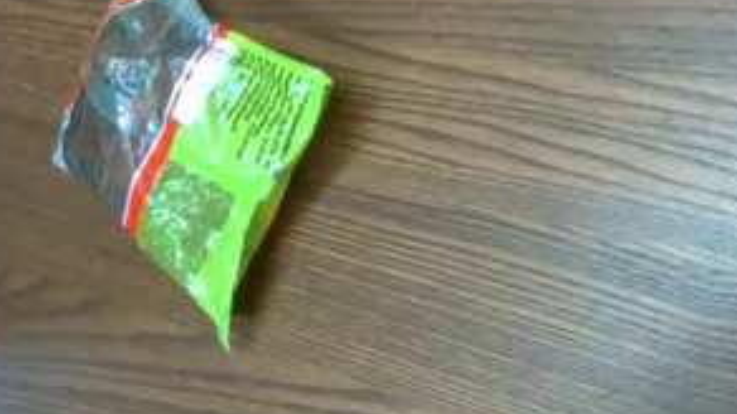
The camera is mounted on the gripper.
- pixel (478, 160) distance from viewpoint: 372 mm
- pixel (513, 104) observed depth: 365 mm
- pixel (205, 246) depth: 409 mm
